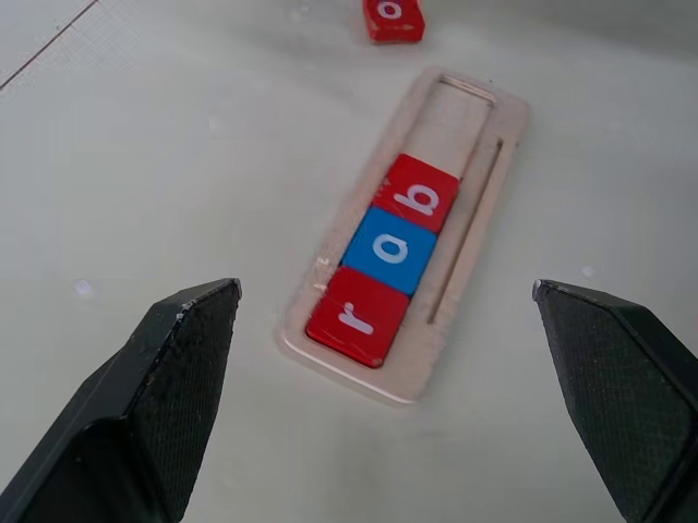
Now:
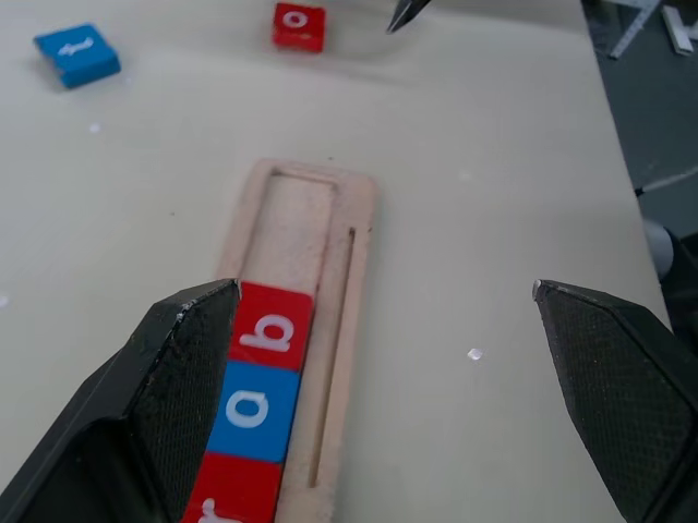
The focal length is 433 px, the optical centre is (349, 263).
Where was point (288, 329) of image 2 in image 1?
[434, 200]
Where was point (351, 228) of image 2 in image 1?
[500, 139]
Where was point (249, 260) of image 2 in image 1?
[409, 140]
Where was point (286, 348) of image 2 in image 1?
[429, 213]
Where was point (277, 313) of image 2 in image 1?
[427, 185]
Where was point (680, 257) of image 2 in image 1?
out of view
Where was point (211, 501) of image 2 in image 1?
[350, 305]
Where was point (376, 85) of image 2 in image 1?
[546, 27]
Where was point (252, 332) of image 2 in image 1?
[404, 194]
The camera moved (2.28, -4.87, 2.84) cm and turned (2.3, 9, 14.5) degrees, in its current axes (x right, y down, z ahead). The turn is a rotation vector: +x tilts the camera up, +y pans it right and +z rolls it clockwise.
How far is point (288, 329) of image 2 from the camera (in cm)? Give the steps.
Match in image 1: (434, 200)
Lens distortion: small
Without the rotation = (434, 200) rotated by (-2.3, -9, -14.5) degrees = (350, 208)
Parallax in y = 208 - 329 = -121 px
Pixels from centre = 208 - 263 = -55 px
Depth = (focal length * move down - pixels from centre * move ahead) / parallax = (433 * (-4.87) - (-55) * 2.84) / (-121) = (-2108.71 - (-156.2)) / (-121) = -1952.51 / (-121) = 16.1 cm
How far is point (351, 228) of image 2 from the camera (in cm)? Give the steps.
Match in image 1: (500, 139)
Lens distortion: small
Without the rotation = (500, 139) rotated by (-2.3, -9, -14.5) degrees = (395, 138)
Parallax in y = 138 - 228 = -90 px
Pixels from centre = 138 - 263 = -125 px
Depth = (focal length * move down - pixels from centre * move ahead) / parallax = (433 * (-4.87) - (-125) * 2.84) / (-90) = (-2108.71 - (-355)) / (-90) = -1753.71 / (-90) = 19.5 cm
